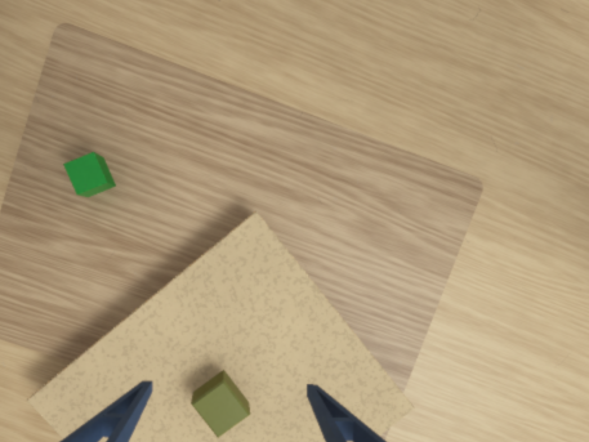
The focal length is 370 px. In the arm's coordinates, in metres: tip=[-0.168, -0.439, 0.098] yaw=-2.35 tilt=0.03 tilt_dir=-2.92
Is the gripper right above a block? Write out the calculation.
Block: at (221, 403)
Spot straight below the gripper: (227, 312)
Offset right in the image ≈ -0.003 m
Offset up in the image ≈ -0.055 m
Image right, in the arm's axes = (cos(yaw), sin(yaw)) = (cos(-2.35), sin(-2.35)) = (-0.703, -0.711)
Image up, in the arm's axes = (-sin(yaw), cos(yaw)) = (0.711, -0.703)
Move = offset right × image right + offset up × image up = -0.003 × (-0.703, -0.711) + (-0.055) × (0.711, -0.703) = (-0.037, 0.041) m
Goal = tip + move = (-0.168, -0.439) + (-0.037, 0.041) = (-0.205, -0.398) m
Distance to move = √((-0.037)² + 0.041²) = 0.055 m
Lined up (within 0.02 m)? 0.055 ≥ 0.02, so no
